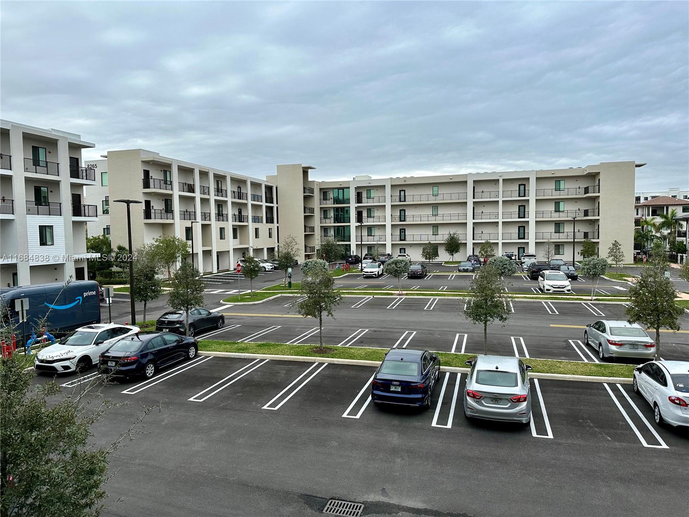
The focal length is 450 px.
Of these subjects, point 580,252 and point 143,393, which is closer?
point 143,393

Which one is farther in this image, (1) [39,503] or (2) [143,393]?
(2) [143,393]

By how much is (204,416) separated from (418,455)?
224 inches

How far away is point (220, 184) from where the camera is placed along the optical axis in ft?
193

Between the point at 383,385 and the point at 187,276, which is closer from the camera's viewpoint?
the point at 383,385

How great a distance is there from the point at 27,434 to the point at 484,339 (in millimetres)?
17920

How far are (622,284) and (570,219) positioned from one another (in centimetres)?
2477

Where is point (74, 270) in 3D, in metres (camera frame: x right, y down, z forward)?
(-21.21, 0.93, 35.19)

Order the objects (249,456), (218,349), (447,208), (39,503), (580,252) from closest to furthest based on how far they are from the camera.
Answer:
(39,503) < (249,456) < (218,349) < (580,252) < (447,208)

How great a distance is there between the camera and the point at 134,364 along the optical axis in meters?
14.5

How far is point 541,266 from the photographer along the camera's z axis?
44.7m

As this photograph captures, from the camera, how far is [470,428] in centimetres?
1070

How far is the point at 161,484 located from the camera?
8359 mm

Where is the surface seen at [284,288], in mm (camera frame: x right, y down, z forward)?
(-5236, 2627, 39344)

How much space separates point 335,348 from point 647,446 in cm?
1093

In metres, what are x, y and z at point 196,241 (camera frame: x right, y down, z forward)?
(-17.26, -1.98, 52.16)

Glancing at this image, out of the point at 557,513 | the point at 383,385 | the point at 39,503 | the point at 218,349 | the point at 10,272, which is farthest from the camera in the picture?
the point at 10,272

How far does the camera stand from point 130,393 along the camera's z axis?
13555 millimetres

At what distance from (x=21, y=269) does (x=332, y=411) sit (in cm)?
2928

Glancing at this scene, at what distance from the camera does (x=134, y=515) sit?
7.42 metres

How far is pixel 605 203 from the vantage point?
58531mm

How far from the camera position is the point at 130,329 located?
18.8 meters

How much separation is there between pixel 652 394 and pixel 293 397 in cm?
939
